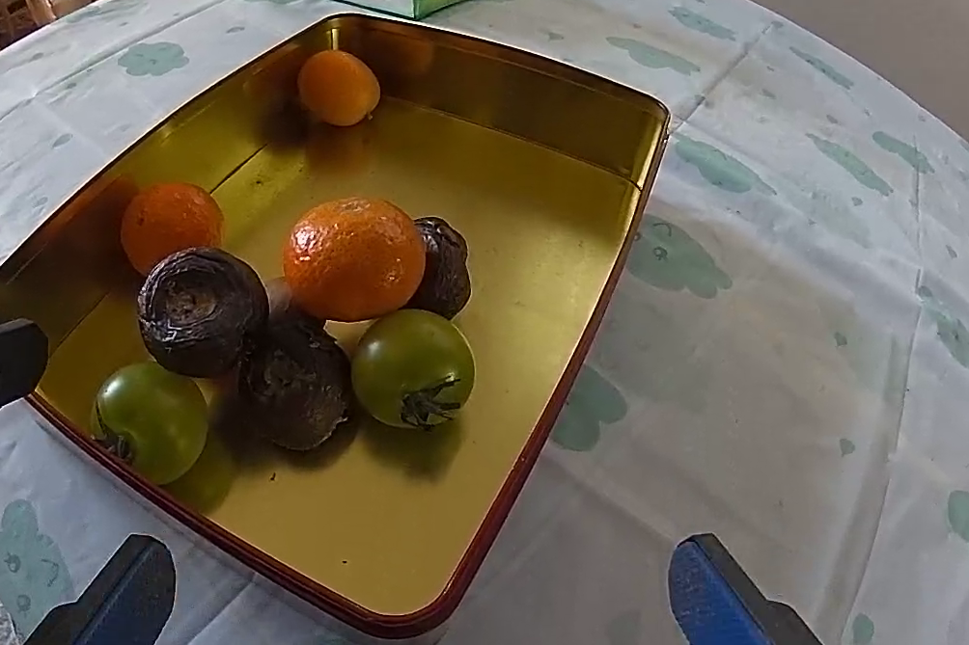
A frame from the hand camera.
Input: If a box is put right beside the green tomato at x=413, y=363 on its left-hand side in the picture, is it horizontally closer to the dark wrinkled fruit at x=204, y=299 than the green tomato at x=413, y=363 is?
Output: Yes
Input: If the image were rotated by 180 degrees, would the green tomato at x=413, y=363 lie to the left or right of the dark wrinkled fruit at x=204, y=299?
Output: Left
